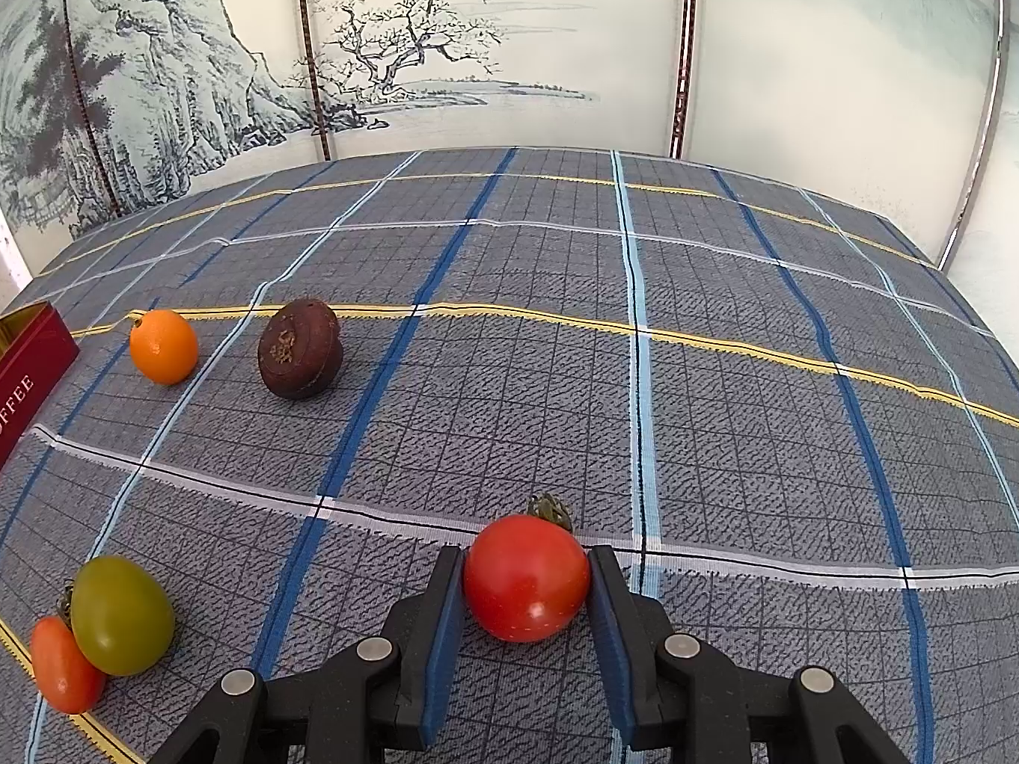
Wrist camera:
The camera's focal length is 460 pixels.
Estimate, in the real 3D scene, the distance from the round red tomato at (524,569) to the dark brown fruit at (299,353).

The distance is about 122mm.

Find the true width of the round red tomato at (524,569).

Maybe 30mm.

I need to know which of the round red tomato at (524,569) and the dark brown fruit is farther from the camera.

The dark brown fruit, I'd say.

